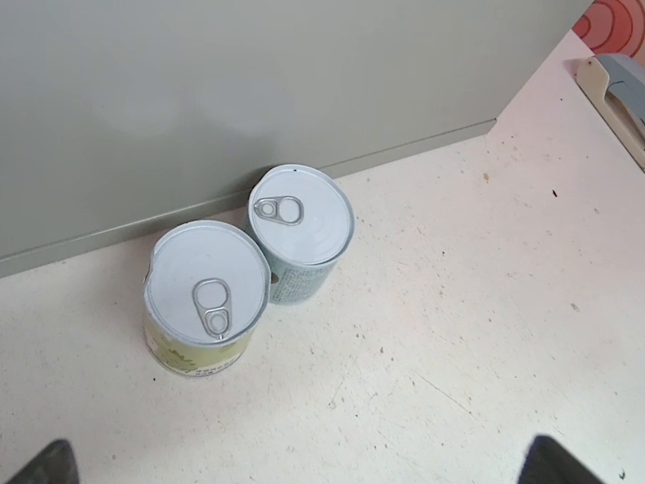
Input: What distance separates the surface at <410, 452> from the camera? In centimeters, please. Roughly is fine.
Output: 34 cm
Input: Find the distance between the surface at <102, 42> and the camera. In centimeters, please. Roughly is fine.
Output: 20 cm
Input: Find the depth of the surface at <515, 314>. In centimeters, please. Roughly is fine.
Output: 41 cm
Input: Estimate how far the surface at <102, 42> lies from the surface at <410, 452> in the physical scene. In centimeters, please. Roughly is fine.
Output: 30 cm
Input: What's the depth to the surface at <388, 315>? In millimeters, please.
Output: 377 mm
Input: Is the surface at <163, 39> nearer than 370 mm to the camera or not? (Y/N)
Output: Y
